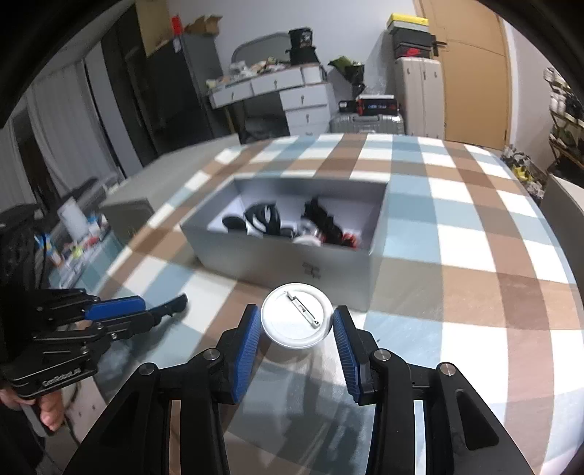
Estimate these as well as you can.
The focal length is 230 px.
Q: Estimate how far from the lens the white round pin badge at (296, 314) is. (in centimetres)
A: 12.5 centimetres
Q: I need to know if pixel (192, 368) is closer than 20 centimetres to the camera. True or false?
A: true
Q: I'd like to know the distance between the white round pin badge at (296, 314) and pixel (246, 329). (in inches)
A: 1.5 inches
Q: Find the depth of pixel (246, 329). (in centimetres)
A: 9.4 centimetres
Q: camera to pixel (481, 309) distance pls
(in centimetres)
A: 13.9 centimetres
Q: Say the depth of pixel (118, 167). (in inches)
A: 87.3 inches
